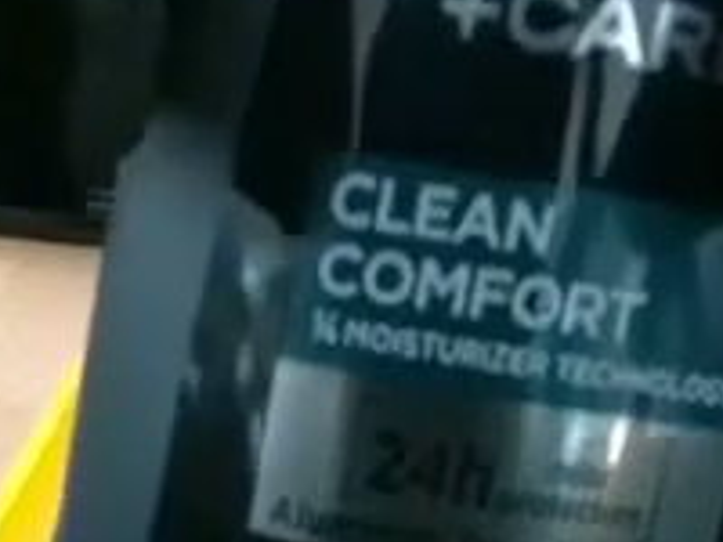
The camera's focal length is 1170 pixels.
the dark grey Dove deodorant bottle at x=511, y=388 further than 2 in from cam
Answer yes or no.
Yes
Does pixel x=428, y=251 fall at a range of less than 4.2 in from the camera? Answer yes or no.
Yes
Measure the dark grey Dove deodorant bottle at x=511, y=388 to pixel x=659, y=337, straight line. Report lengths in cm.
Roughly 0.8 cm
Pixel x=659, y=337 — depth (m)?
Roughly 0.065 m
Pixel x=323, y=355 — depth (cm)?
Roughly 6.4 cm
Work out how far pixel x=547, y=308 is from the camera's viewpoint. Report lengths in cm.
Roughly 6.4 cm
